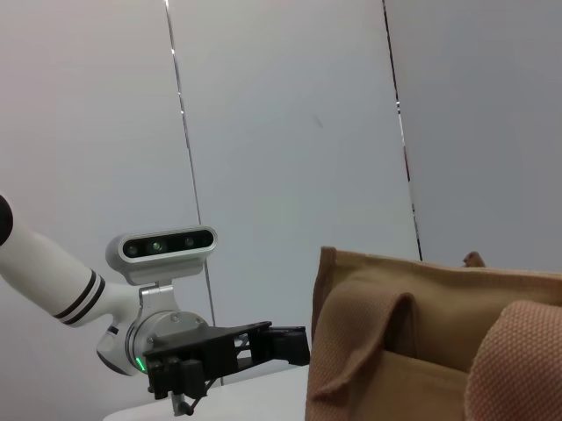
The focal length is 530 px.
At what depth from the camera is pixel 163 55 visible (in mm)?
928

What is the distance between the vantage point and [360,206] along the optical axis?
104.1 centimetres

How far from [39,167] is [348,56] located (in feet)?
1.945

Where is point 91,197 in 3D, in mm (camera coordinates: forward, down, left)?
(884, -23, 323)

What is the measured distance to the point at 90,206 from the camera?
2.899 ft

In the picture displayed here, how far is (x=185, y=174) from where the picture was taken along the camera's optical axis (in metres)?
0.935

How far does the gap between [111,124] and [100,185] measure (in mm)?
104

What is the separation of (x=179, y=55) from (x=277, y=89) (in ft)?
0.604

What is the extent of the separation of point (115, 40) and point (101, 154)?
195 millimetres

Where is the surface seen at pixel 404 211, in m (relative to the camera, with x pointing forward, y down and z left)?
(1.071, 0.000, -0.236)

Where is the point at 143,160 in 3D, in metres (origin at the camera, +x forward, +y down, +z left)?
(0.912, -0.089, 0.245)

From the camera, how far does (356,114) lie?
104.0 centimetres

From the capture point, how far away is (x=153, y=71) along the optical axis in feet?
3.022

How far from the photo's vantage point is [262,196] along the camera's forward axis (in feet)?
3.212

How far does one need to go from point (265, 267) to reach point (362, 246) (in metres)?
0.201

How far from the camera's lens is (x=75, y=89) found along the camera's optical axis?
2.891 ft

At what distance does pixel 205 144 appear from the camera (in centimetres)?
94.7

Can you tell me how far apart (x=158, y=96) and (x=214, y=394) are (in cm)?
53.3
